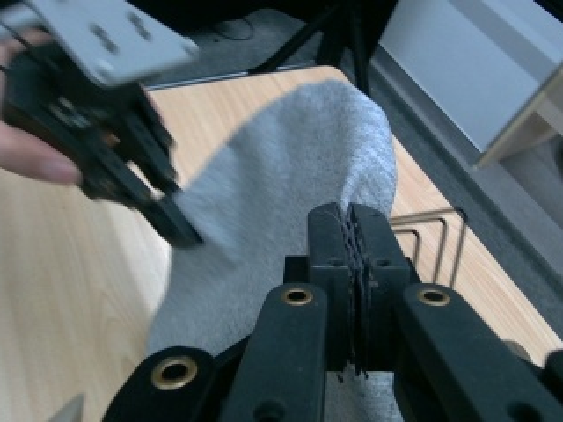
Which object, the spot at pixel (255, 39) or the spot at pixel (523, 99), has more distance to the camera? spot at pixel (255, 39)
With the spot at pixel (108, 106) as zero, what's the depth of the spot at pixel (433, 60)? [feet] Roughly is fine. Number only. 4
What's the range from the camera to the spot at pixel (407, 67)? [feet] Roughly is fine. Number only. 6
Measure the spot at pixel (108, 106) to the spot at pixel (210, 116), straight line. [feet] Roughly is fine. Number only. 1
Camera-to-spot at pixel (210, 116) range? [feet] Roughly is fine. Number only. 2
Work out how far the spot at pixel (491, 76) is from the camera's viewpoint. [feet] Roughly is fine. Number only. 4
